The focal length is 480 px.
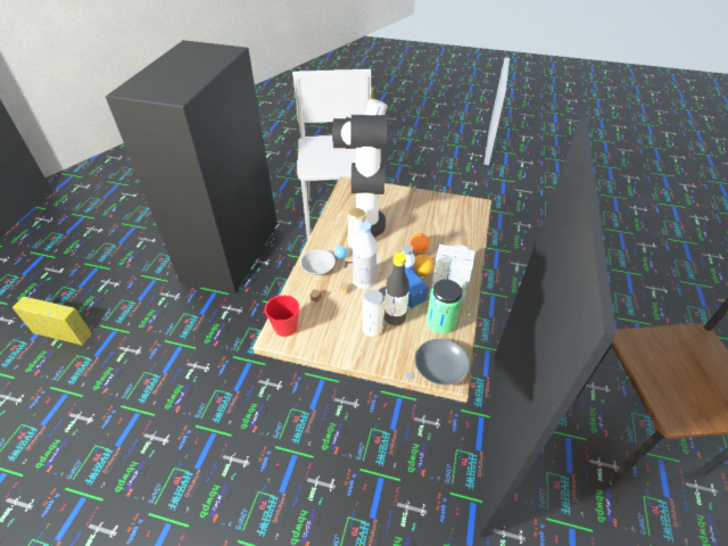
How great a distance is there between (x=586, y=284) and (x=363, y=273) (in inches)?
22.56

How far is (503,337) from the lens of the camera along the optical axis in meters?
2.137

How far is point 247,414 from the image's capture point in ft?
6.871

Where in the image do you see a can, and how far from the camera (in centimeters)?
(373, 313), 118.8 centimeters

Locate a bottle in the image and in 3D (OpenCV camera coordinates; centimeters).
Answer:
(364,257), at (0.2, -4.2, 129.2)

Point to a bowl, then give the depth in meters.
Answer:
(317, 262), 1.451 meters

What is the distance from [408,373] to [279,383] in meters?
1.166

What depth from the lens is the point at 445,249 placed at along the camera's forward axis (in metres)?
1.289

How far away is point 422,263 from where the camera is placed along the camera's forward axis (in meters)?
1.377

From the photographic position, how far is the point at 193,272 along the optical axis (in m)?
2.537

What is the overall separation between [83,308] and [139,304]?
0.932 feet

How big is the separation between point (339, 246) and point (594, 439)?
1.438m

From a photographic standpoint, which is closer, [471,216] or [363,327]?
[363,327]

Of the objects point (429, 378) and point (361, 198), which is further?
point (361, 198)

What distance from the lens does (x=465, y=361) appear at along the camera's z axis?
3.898 feet

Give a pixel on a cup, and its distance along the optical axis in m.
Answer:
(281, 312), 1.281 m

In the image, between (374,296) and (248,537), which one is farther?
(248,537)

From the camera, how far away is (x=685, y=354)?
1779 mm

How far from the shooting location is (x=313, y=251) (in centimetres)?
145.2

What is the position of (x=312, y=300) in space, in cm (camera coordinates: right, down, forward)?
(-14.7, 7.9, 134.7)

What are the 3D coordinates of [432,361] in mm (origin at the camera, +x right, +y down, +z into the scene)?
(175, 224, 1207)
